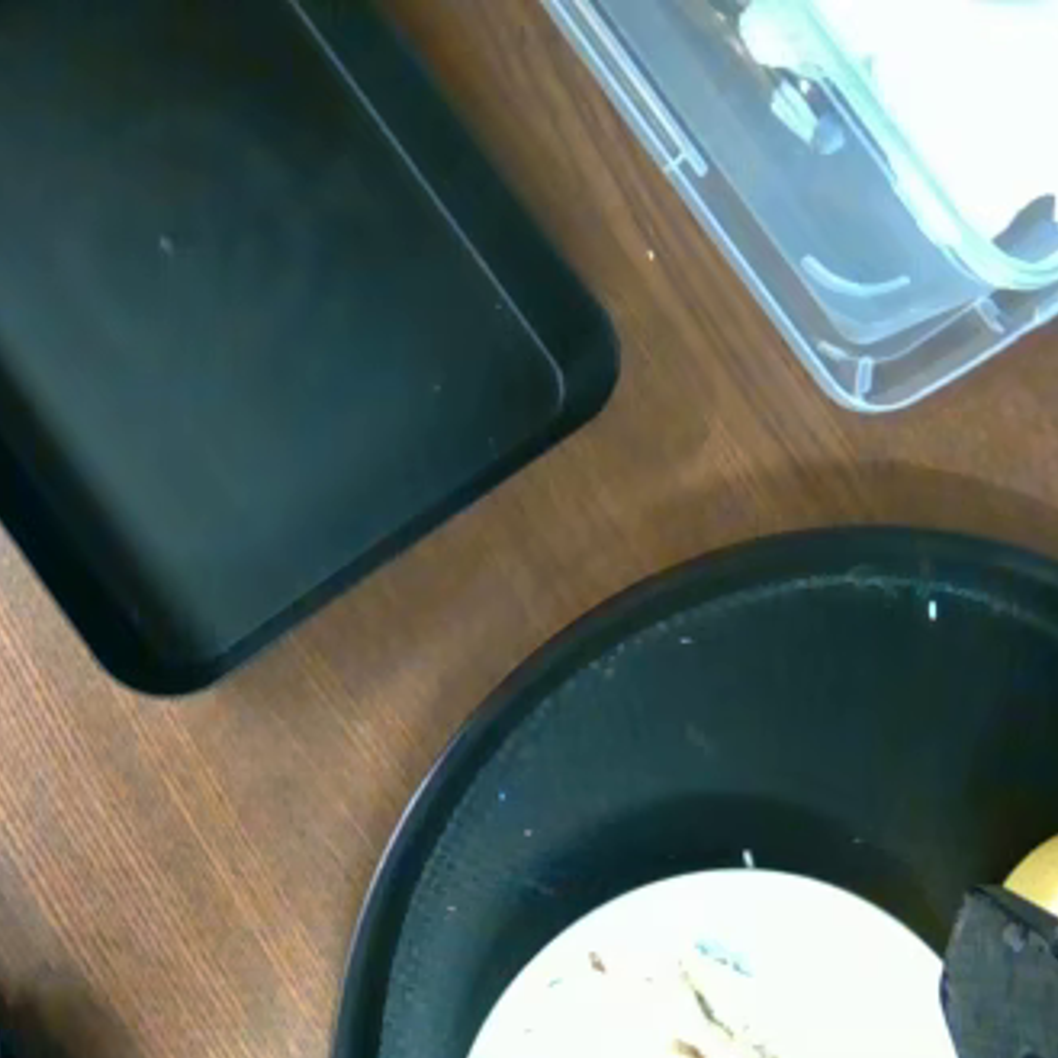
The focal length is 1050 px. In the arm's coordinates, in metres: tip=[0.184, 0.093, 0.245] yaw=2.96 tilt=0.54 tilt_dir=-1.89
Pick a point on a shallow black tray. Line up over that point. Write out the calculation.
Shallow black tray: pixel (857, 705)
Spot straight below the gripper: (382, 742)
Offset right in the image: about 0.165 m
Offset up in the image: about 0.013 m
Image right, in the arm's axes = (cos(yaw), sin(yaw)) = (cos(2.96), sin(2.96)) = (-0.984, 0.181)
Image up, in the arm's axes = (-sin(yaw), cos(yaw)) = (-0.181, -0.984)
Move = offset right * image right + offset up * image up = 0.165 * (-0.984, 0.181) + 0.013 * (-0.181, -0.984) = (-0.165, 0.017) m
Goal = tip + move = (0.184, 0.093) + (-0.165, 0.017) = (0.019, 0.110) m
Distance to move = sqrt((-0.165)^2 + 0.017^2) = 0.166 m
Lined up before the move (within 0.02 m)? 0.166 >= 0.02, so no
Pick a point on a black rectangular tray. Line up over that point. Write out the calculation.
Black rectangular tray: pixel (236, 323)
Spot straight below the gripper: (382, 742)
Offset right in the image: about -0.051 m
Offset up in the image: about 0.142 m
Image right, in the arm's axes = (cos(yaw), sin(yaw)) = (cos(2.96), sin(2.96)) = (-0.984, 0.181)
Image up, in the arm's axes = (-sin(yaw), cos(yaw)) = (-0.181, -0.984)
Move = offset right * image right + offset up * image up = -0.051 * (-0.984, 0.181) + 0.142 * (-0.181, -0.984) = (0.024, -0.149) m
Goal = tip + move = (0.184, 0.093) + (0.024, -0.149) = (0.208, -0.056) m
Distance to move = sqrt(0.024^2 + (-0.149)^2) = 0.151 m
Lined up before the move (within 0.02 m)? 0.151 >= 0.02, so no
